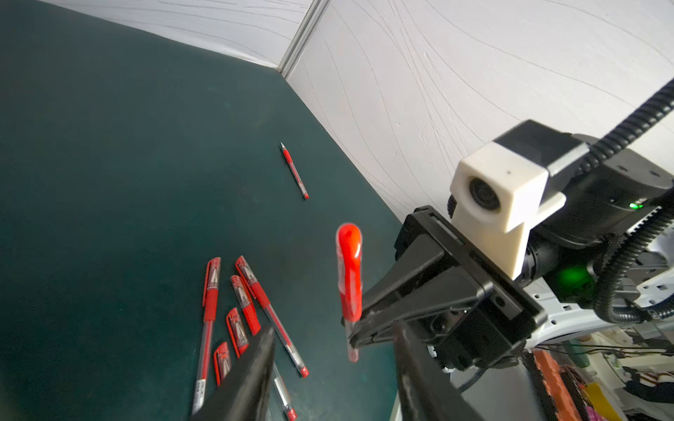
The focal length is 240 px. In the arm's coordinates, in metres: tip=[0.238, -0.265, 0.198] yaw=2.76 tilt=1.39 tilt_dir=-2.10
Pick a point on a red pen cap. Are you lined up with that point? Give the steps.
Red pen cap: at (349, 239)
Spot straight below the gripper: (196, 418)
Offset right in the image ~ -0.014 m, after correcting for the viewing angle (in raw pixels, the point is right of the landing spot)
Offset up in the image ~ 0.020 m
Image right, in the arm's axes = (cos(yaw), sin(yaw)) = (cos(2.76), sin(2.76)) = (-0.928, 0.372)
Image up, in the arm's axes = (-sin(yaw), cos(yaw)) = (-0.372, -0.928)
Move = offset right * image right + offset up * image up = -0.014 * (-0.928, 0.372) + 0.020 * (-0.372, -0.928) = (0.006, -0.024) m
Goal = tip + move = (0.238, -0.265) + (0.006, -0.024) = (0.244, -0.289) m
Distance to move = sqrt(0.006**2 + (-0.024)**2) = 0.025 m
Lined up (within 0.02 m)? 0.025 >= 0.02, so no
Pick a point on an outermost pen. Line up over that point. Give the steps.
Outermost pen: at (286, 154)
Spot straight below the gripper: (196, 418)
Offset right in the image ~ 0.008 m
Offset up in the image ~ 0.387 m
Image right, in the arm's axes = (cos(yaw), sin(yaw)) = (cos(2.76), sin(2.76)) = (-0.928, 0.372)
Image up, in the arm's axes = (-sin(yaw), cos(yaw)) = (-0.372, -0.928)
Move = offset right * image right + offset up * image up = 0.008 * (-0.928, 0.372) + 0.387 * (-0.372, -0.928) = (-0.151, -0.356) m
Goal = tip + move = (0.238, -0.265) + (-0.151, -0.356) = (0.087, -0.621) m
Distance to move = sqrt((-0.151)**2 + (-0.356)**2) = 0.387 m
Lined up before moving (within 0.02 m)? 0.387 >= 0.02, so no
